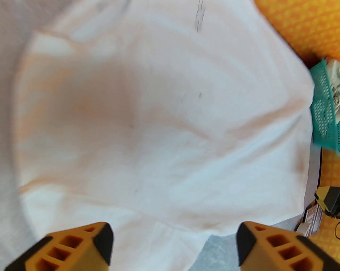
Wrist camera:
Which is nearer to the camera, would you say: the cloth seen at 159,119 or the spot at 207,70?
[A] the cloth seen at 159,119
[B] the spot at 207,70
[A] the cloth seen at 159,119
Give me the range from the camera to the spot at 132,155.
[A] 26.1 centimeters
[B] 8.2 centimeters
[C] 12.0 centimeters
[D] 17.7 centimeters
[D] 17.7 centimeters
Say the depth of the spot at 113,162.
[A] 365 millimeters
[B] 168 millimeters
[B] 168 millimeters
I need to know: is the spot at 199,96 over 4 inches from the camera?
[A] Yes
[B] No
[A] Yes
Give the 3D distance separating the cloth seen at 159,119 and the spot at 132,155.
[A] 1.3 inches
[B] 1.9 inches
[B] 1.9 inches
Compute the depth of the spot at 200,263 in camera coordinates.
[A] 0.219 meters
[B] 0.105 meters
[A] 0.219 meters
